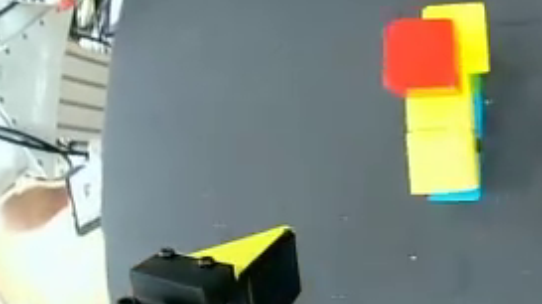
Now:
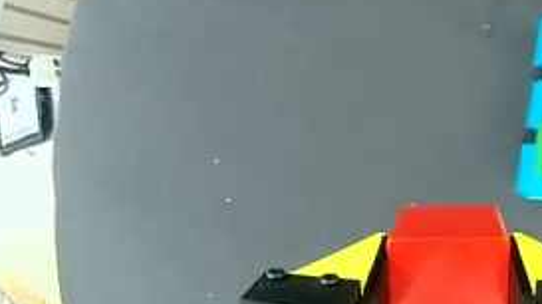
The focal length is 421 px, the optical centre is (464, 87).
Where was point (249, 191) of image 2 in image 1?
[238, 218]
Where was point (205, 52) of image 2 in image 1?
[200, 115]
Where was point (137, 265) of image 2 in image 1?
hidden
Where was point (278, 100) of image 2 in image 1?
[251, 144]
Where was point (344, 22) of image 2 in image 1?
[289, 76]
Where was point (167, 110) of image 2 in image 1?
[179, 162]
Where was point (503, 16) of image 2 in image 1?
hidden
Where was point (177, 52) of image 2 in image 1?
[182, 118]
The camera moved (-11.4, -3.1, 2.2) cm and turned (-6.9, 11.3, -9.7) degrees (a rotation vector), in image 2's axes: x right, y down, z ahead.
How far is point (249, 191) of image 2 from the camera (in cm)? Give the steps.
Same point in image 1: (238, 218)
Lens distortion: too large to triangulate
Depth by eye ≈ 23.9 cm
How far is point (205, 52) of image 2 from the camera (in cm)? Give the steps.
Same point in image 1: (200, 115)
Lens distortion: too large to triangulate
Depth by eye ≈ 24.0 cm
